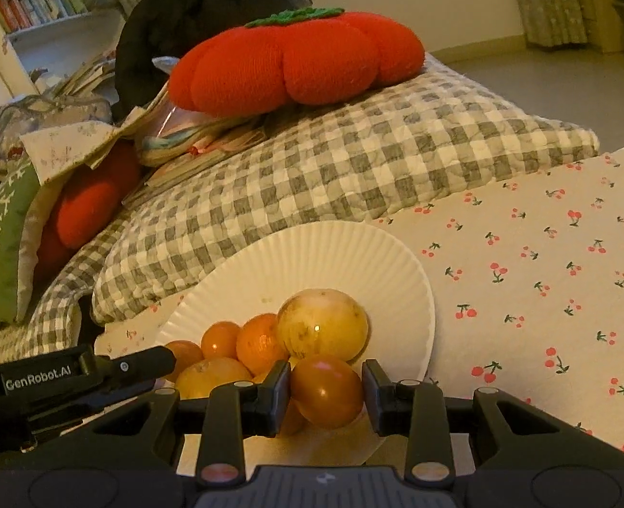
The depth of the cherry-print cloth at column 566, row 271 is 0.20 meters.
The camera is separated from the orange tomato at column 327, row 390 by 0.13 meters.
Between the large yellow fruit at column 322, row 323 and the cherry-print cloth at column 566, row 271, the distance is 0.17 meters.
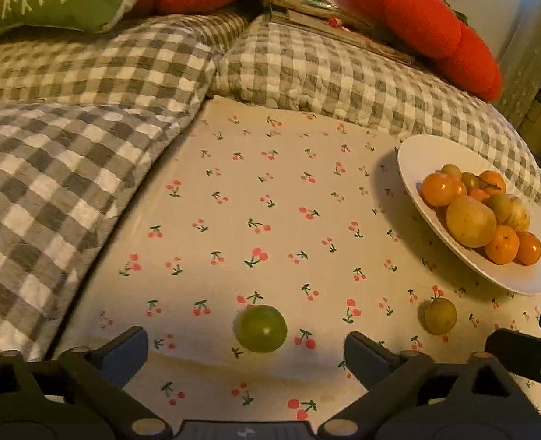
The depth of the green fruit at column 261, row 329 is 0.17 meters.
The camera is separated from the grey checked quilt at column 36, row 168 by 0.17 meters.
Between the green fruit at column 261, row 329 and the plate at column 518, row 284, the distance is 0.23 meters.
